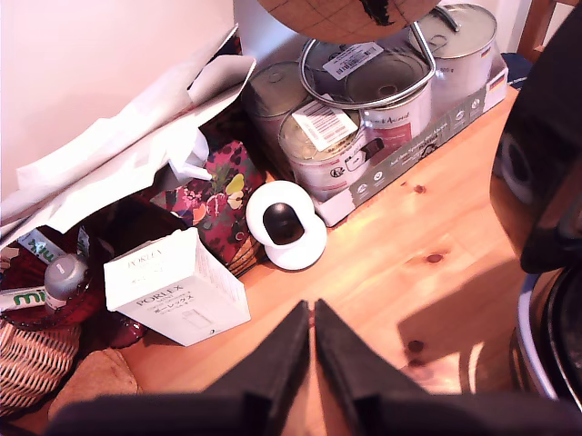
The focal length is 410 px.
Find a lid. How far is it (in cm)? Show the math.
Location: (393, 72)
Edges: (349, 96), (417, 58)
Size in the image = sqrt((417 - 349)^2 + (96 - 58)^2) = 78 px
True size: about 9.1 cm
Depth = focal length * true size / size in the image = 410 * 9.1 / 78 = 47.8 cm
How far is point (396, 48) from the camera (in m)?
0.501
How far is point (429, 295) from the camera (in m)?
0.455
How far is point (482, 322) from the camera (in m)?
0.426
